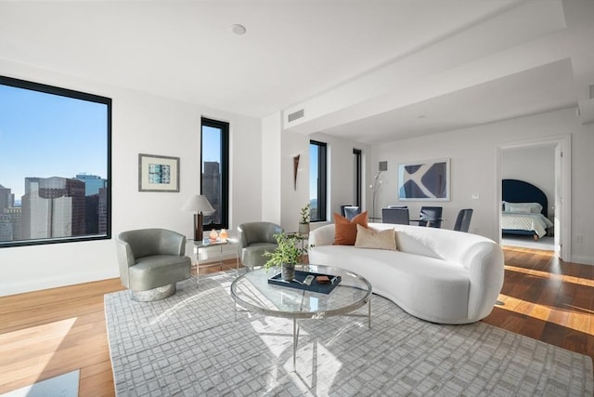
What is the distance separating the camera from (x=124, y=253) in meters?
2.80

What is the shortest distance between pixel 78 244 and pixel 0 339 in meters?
1.53

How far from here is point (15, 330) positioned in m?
2.34

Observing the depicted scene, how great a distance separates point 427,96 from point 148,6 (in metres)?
3.17

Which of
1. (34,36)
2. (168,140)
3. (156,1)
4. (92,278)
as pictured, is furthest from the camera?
(168,140)

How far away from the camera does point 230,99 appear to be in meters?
4.33

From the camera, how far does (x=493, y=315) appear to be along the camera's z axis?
2.60 metres

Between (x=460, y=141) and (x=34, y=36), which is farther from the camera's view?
(x=460, y=141)

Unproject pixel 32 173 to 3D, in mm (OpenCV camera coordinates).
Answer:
(-3409, -324, 3350)

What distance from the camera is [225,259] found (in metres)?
4.80

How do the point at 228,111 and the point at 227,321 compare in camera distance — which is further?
the point at 228,111

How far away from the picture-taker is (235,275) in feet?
12.6

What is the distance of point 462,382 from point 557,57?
2.95 m

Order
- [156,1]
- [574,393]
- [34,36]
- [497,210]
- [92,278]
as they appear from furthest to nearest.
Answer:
[497,210] > [92,278] > [34,36] > [156,1] > [574,393]

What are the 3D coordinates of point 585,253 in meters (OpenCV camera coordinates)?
(4.97, 0.94, 4.47)

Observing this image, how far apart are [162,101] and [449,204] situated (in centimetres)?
626

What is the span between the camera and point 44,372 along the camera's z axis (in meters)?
1.77

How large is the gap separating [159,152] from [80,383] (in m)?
3.26

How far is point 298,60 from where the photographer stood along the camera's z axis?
3.10 metres

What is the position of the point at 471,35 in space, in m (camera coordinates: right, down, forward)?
(1.66, -1.55, 2.48)

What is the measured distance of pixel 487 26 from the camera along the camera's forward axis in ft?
7.73

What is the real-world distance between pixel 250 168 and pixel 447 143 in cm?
461

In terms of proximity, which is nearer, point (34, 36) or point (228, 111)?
point (34, 36)
